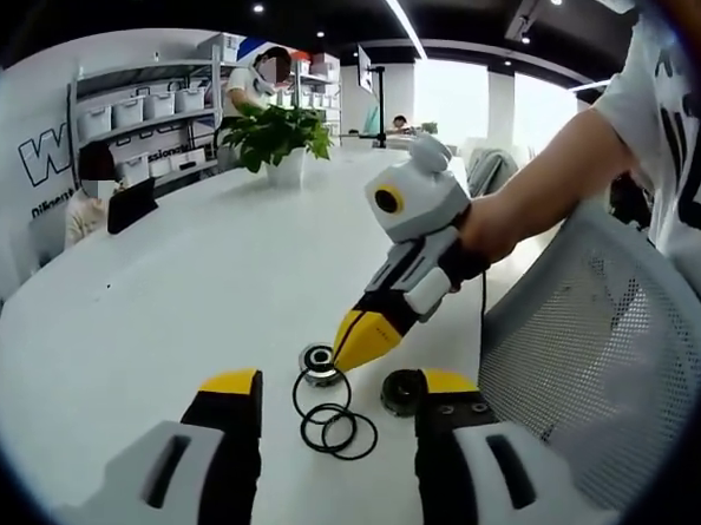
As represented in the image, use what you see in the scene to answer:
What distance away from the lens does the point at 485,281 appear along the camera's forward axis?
1.119 feet

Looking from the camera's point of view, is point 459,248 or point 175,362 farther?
point 175,362

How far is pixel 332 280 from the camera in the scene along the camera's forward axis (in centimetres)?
35.0

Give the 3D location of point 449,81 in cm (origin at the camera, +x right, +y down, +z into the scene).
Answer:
(196.2, -357.6, 371.6)

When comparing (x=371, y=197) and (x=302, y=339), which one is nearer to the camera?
(x=371, y=197)

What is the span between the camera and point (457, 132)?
4073mm

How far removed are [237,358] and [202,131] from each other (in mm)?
2970

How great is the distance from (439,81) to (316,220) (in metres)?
5.128

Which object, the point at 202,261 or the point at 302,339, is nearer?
the point at 302,339

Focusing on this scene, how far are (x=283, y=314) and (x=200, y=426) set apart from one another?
236mm

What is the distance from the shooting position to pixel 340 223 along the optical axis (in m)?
0.519

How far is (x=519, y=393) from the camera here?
0.173m

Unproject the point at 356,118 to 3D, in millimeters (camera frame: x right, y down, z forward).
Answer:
(131, -2886, 4421)

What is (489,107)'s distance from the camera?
11.879 feet

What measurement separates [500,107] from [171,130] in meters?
5.367

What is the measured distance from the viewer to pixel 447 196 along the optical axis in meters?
0.175

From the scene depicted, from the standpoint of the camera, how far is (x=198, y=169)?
6.334 feet
